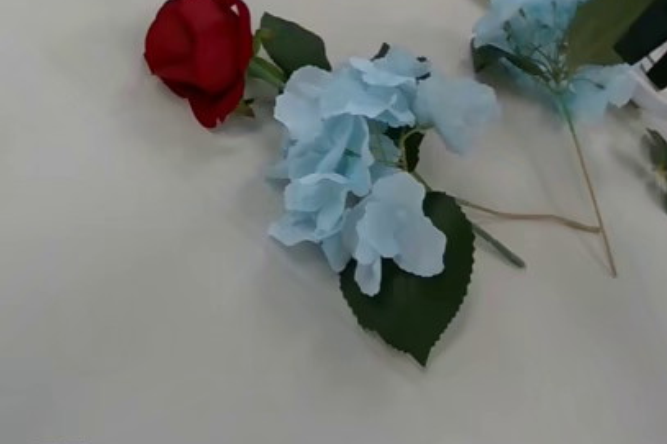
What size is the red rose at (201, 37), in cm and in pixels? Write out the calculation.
Physical size: about 6.8 cm
Edge pixels: (168, 2), (243, 82)
Apparent size = sqrt((243 - 168)^2 + (82 - 2)^2) = 110 px
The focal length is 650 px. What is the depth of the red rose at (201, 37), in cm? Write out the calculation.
Distance from the camera = focal length * physical size / apparent size = 650 * 6.8 / 110 = 40.2 cm
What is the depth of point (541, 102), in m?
0.668
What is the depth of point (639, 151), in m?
0.707
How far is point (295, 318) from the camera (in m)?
0.368
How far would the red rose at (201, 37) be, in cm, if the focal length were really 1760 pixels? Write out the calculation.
Distance from the camera = focal length * physical size / apparent size = 1760 * 6.8 / 110 = 108.8 cm
